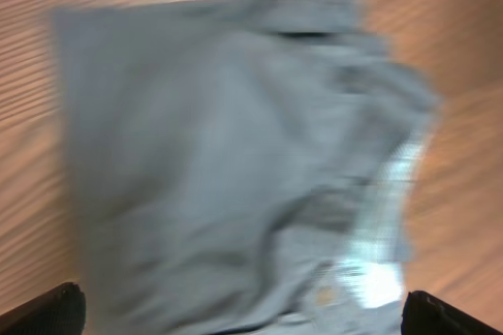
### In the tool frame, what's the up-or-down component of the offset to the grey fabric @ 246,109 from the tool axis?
8 millimeters up

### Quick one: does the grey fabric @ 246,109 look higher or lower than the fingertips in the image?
higher

